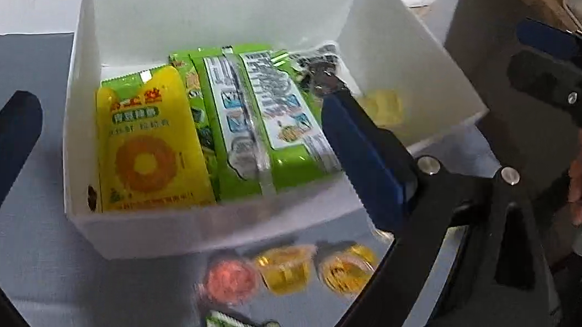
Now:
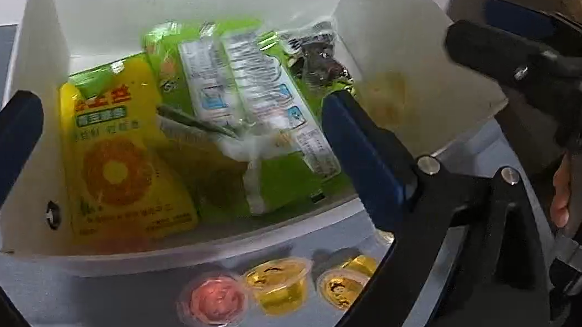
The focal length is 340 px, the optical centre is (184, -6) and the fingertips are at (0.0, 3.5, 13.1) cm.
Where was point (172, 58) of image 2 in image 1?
[197, 70]
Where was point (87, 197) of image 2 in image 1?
[118, 186]
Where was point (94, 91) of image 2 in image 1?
[126, 94]
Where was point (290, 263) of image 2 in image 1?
[296, 249]
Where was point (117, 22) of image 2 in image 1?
[149, 37]
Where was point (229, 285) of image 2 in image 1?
[242, 269]
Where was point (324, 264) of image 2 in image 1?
[326, 252]
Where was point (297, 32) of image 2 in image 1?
[305, 53]
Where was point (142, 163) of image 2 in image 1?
[169, 156]
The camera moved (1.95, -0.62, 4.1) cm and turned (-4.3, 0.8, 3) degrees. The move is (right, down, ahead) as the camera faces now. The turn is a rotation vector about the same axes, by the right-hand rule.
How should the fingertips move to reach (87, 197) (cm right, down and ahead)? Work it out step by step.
In image 1: (118, 186)
Lens distortion: too large to triangulate
Depth ≈ 18.4 cm
Right of the camera ≈ -6.3 cm
Down from the camera ≈ 13.1 cm
Offset = (right, down, depth) − fingertips = (-6.3, 13.1, 18.4) − (0.0, 3.5, 13.1) = (-6.3, 9.6, 5.3) cm
Between the fingers? no
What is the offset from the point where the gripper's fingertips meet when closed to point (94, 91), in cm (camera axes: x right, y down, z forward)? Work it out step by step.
In image 1: (126, 94)
Lens distortion: too large to triangulate
Depth ≈ 23.5 cm
Right of the camera ≈ -6.6 cm
Down from the camera ≈ 7.0 cm
Offset = (right, down, depth) − fingertips = (-6.6, 7.0, 23.5) − (0.0, 3.5, 13.1) = (-6.6, 3.5, 10.4) cm
Between the fingers? no
